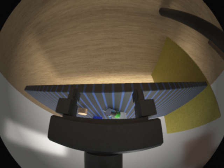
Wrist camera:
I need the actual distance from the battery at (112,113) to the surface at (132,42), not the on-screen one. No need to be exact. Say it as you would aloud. sixty-five centimetres
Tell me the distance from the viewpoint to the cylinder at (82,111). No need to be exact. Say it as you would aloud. thirty centimetres
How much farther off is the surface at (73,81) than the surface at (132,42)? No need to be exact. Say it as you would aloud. forty-eight centimetres
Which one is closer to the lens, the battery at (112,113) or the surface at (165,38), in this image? the battery at (112,113)
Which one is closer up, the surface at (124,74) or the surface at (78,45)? the surface at (78,45)
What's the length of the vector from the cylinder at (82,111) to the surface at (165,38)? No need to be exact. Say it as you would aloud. ninety-two centimetres
